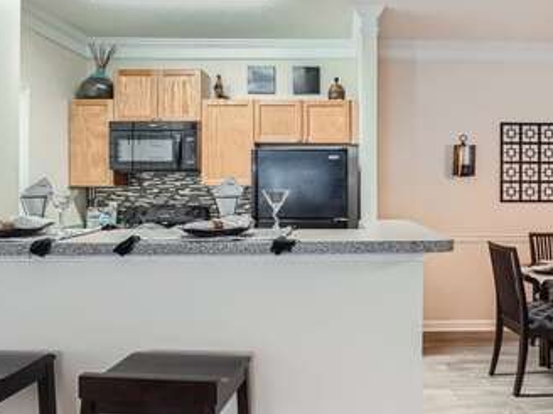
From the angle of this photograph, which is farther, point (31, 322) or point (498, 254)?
point (498, 254)

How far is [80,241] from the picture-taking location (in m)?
2.09

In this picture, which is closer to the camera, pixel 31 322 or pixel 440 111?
pixel 31 322

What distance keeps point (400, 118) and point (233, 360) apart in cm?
363

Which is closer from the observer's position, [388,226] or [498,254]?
[388,226]

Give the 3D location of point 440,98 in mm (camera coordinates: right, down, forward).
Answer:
(1473, -972, 5132)

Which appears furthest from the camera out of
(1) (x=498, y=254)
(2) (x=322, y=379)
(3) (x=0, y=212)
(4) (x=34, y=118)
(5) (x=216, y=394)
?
(4) (x=34, y=118)

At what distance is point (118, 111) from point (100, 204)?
2.88ft

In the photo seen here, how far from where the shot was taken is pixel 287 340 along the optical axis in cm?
213

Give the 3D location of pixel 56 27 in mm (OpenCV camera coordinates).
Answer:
(-1702, -1414, 4865)

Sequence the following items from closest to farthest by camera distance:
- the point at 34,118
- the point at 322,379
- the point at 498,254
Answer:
1. the point at 322,379
2. the point at 498,254
3. the point at 34,118

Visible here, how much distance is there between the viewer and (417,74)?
16.9 feet

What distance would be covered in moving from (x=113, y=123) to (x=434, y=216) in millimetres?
2872

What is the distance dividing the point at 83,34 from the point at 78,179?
1244 mm

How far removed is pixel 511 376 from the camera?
3.89 metres

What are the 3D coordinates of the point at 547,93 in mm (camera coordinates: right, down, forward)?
(2449, -1029, 5073)

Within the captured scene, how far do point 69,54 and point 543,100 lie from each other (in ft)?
13.6

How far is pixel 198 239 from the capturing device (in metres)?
2.07

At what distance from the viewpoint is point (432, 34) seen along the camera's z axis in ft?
15.9

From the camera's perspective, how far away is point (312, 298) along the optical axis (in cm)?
212

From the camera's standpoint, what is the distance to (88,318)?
2.18 m

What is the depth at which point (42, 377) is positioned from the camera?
6.76ft

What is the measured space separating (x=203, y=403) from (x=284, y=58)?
4182mm
